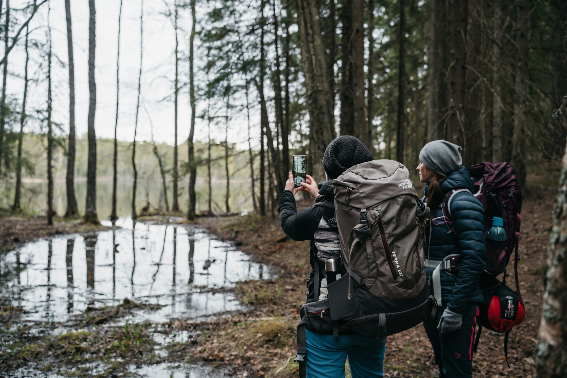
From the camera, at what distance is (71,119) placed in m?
16.7

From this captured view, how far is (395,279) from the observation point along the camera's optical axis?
1.73 metres

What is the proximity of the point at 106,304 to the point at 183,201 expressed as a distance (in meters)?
42.1

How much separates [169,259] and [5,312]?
4.25 metres

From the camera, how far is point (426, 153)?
2.60 meters

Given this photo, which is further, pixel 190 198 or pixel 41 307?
pixel 190 198

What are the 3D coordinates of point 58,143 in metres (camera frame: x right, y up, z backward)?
(-11.20, 2.28, -16.66)

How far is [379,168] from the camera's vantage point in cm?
186

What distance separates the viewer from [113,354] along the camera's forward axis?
4.06m

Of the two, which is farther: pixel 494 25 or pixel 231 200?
pixel 231 200

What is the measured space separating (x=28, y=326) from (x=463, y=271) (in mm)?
5615

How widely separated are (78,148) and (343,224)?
268 feet

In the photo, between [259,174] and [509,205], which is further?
[259,174]

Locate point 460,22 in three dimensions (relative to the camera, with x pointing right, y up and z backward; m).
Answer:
(3.30, 3.10, -6.22)

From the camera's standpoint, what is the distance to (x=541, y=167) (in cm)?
1163

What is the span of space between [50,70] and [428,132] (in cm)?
1593

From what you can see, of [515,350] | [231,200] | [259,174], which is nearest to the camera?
[515,350]

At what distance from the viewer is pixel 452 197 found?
94.4 inches

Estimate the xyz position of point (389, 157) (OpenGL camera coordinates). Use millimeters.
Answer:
(5116, 1497, -16047)

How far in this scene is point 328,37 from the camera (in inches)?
340

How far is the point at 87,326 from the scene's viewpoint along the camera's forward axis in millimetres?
4832

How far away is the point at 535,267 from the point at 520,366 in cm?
310

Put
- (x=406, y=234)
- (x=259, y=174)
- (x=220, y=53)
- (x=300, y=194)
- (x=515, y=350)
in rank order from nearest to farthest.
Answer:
(x=406, y=234) → (x=515, y=350) → (x=220, y=53) → (x=259, y=174) → (x=300, y=194)
